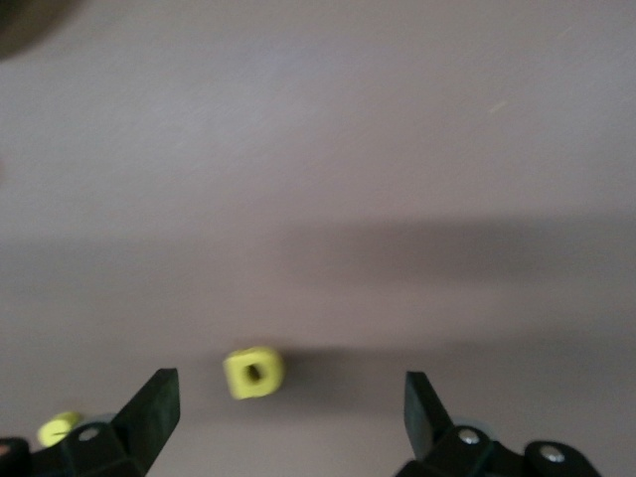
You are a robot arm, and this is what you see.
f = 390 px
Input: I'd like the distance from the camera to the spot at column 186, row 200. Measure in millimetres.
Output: roughly 192 mm
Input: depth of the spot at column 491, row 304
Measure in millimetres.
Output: roughly 186 mm
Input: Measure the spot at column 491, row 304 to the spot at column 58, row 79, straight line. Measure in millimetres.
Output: roughly 240 mm
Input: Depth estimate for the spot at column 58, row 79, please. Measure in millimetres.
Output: roughly 188 mm
